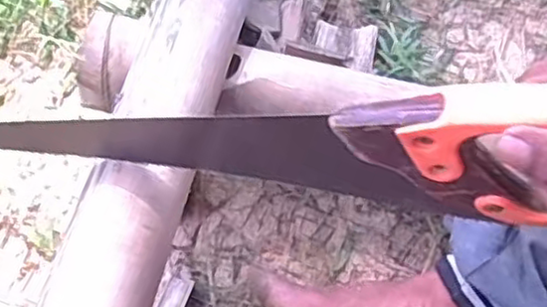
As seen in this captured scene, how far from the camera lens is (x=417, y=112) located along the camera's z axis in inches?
13.98

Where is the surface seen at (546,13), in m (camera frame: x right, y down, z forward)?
(0.316, -0.162, 0.778)

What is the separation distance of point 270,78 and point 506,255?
241 mm

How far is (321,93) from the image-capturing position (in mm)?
582

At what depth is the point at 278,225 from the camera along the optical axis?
681 millimetres

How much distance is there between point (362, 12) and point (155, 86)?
35.1cm

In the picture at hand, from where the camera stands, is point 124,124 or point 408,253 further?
point 408,253

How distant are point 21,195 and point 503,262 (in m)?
0.47

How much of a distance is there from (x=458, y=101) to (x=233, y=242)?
370 millimetres

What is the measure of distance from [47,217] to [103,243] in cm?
26.1

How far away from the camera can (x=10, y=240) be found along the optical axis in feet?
2.25

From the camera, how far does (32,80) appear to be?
0.77 meters

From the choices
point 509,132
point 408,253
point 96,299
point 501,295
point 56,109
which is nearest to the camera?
point 509,132

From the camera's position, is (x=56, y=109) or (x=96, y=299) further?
(x=56, y=109)

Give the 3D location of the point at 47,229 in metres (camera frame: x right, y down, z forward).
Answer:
(-0.220, 0.074, 0.687)

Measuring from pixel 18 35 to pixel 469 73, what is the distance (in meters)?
0.51

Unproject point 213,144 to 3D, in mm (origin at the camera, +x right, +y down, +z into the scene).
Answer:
(-37, -6, 433)

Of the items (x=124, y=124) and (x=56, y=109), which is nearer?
(x=124, y=124)

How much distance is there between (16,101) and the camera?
75.0cm

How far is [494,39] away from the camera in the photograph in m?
0.77

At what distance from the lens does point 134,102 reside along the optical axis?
511 mm

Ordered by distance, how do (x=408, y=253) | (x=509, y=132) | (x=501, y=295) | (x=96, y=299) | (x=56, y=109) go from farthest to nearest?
(x=56, y=109)
(x=408, y=253)
(x=501, y=295)
(x=96, y=299)
(x=509, y=132)

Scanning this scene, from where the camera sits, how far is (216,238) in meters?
0.68
